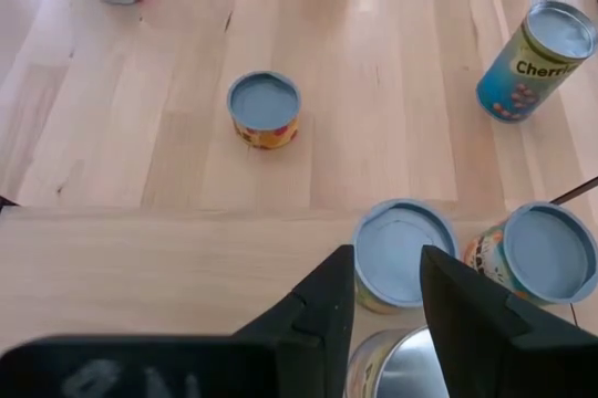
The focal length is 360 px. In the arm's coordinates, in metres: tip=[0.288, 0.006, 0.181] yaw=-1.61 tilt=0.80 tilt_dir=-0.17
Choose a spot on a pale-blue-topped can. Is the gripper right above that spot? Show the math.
Pale-blue-topped can: at (553, 43)
Spot straight below the gripper: (334, 323)
Offset right in the image ≈ 0.173 m
Offset up in the image ≈ 0.220 m
Image right, in the arm's axes = (cos(yaw), sin(yaw)) = (cos(-1.61), sin(-1.61)) = (-0.039, -0.999)
Image up, in the arm's axes = (-sin(yaw), cos(yaw)) = (0.999, -0.039)
Move = offset right × image right + offset up × image up = 0.173 × (-0.039, -0.999) + 0.220 × (0.999, -0.039) = (0.213, -0.181) m
New position = tip + move = (0.288, 0.006) + (0.213, -0.181) = (0.501, -0.175) m
Distance to move = √(0.213² + (-0.181)²) = 0.280 m
Lined up (within 0.02 m)? 0.280 ≥ 0.02, so no
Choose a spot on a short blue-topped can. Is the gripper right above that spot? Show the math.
Short blue-topped can: at (535, 253)
Spot straight below the gripper: (334, 323)
Offset right in the image ≈ 0.116 m
Offset up in the image ≈ 0.034 m
Image right, in the arm's axes = (cos(yaw), sin(yaw)) = (cos(-1.61), sin(-1.61)) = (-0.039, -0.999)
Image up, in the arm's axes = (-sin(yaw), cos(yaw)) = (0.999, -0.039)
Move = offset right × image right + offset up × image up = 0.116 × (-0.039, -0.999) + 0.034 × (0.999, -0.039) = (0.029, -0.117) m
New position = tip + move = (0.288, 0.006) + (0.029, -0.117) = (0.317, -0.111) m
Distance to move = √(0.029² + (-0.117)²) = 0.121 m
Lined up (within 0.02 m)? 0.121 ≥ 0.02, so no
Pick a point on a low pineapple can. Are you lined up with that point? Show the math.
Low pineapple can: at (265, 94)
Spot straight below the gripper: (334, 323)
Offset right in the image ≈ -0.071 m
Offset up in the image ≈ 0.192 m
Image right, in the arm's axes = (cos(yaw), sin(yaw)) = (cos(-1.61), sin(-1.61)) = (-0.039, -0.999)
Image up, in the arm's axes = (-sin(yaw), cos(yaw)) = (0.999, -0.039)
Move = offset right × image right + offset up × image up = -0.071 × (-0.039, -0.999) + 0.192 × (0.999, -0.039) = (0.195, 0.063) m
New position = tip + move = (0.288, 0.006) + (0.195, 0.063) = (0.483, 0.069) m
Distance to move = √(0.195² + 0.063²) = 0.205 m
Lined up (within 0.02 m)? 0.205 ≥ 0.02, so no
